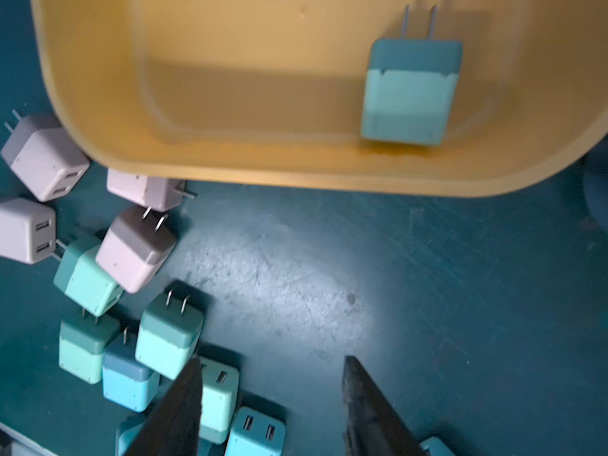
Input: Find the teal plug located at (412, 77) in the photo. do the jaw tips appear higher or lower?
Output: The jaw tips are lower in the photo.
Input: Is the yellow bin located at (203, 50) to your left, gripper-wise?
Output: yes
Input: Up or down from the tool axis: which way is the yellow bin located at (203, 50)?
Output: The gripper should go up.
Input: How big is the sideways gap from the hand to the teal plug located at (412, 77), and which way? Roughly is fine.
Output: Approximately 65 millimeters to the right.
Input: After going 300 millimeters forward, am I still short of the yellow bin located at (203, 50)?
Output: no
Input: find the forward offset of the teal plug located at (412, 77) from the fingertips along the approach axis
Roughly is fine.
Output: Approximately 95 millimeters.
